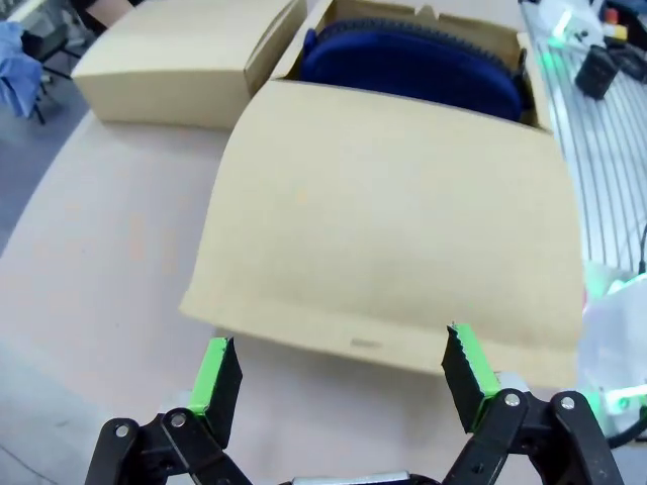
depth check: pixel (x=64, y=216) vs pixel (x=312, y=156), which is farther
pixel (x=64, y=216)
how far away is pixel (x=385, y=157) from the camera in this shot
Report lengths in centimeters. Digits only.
23.4
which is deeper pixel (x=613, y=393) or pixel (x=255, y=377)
pixel (x=613, y=393)
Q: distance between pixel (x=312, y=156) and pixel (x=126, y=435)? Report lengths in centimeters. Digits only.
20.0
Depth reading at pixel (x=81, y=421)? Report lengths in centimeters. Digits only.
27.1
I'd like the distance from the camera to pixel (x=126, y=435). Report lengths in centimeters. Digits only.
7.9
